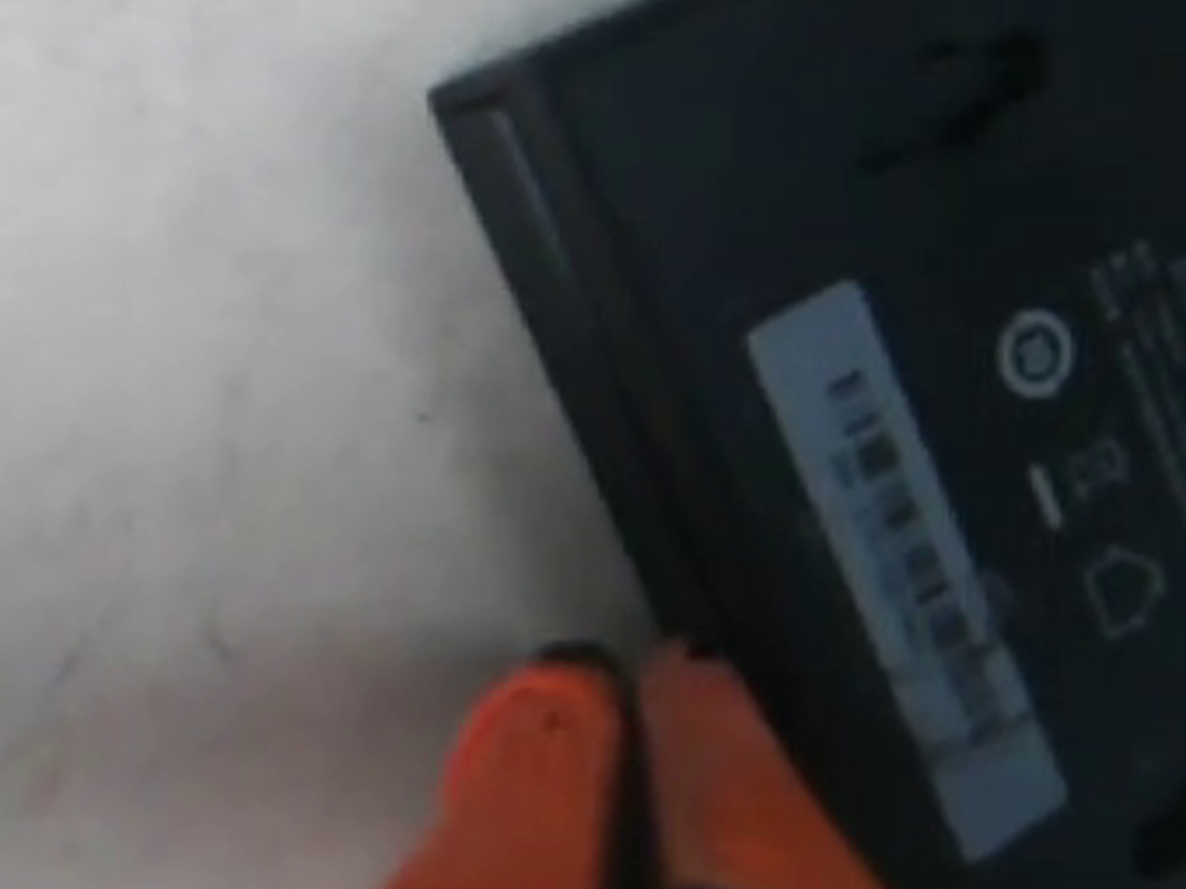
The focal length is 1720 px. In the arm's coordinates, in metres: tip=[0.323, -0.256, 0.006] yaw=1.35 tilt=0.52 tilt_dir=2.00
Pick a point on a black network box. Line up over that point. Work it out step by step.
Black network box: pixel (1047, 250)
Spot straight below the gripper: (566, 717)
Gap right in the image ≈ 0.024 m
Gap up in the image ≈ 0.036 m
Image right, in the arm's axes = (cos(yaw), sin(yaw)) = (cos(1.35), sin(1.35)) = (0.219, 0.976)
Image up, in the arm's axes = (-sin(yaw), cos(yaw)) = (-0.976, 0.219)
Move = gap right * image right + gap up * image up = 0.024 * (0.219, 0.976) + 0.036 * (-0.976, 0.219) = (-0.030, 0.031) m
Goal = tip + move = (0.323, -0.256) + (-0.030, 0.031) = (0.293, -0.225) m
Distance to move = sqrt((-0.030)^2 + 0.031^2) = 0.043 m
Lined up to begin with (within 0.02 m)? 0.043 >= 0.02, so no
